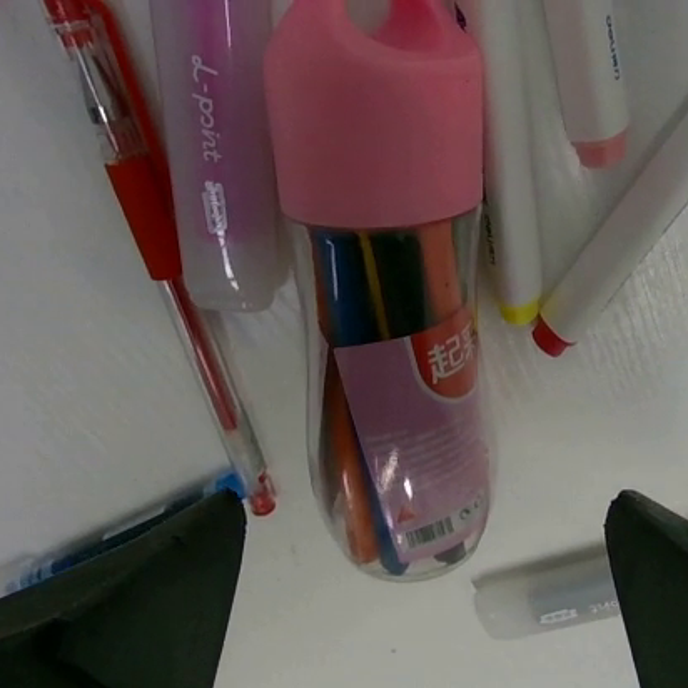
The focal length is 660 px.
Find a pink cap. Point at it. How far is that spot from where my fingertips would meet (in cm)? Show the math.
Where the fingertips would meet: pixel (423, 504), depth ≈ 14.9 cm
Pink cap: pixel (374, 112), depth ≈ 11.5 cm
Ahead = object depth - fingertip depth = 11.5 - 14.9 = -3.4 cm
Right of the fingertips ≈ -0.8 cm
Down from the fingertips ≈ -7.3 cm
Straight-line distance = √(ahead² + right² + down²) = √((-3.4)² + (-0.8)² + (-7.3)²) = 8.1 cm
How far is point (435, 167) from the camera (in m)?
0.12
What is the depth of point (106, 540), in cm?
23.4
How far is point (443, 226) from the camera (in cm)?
12.8
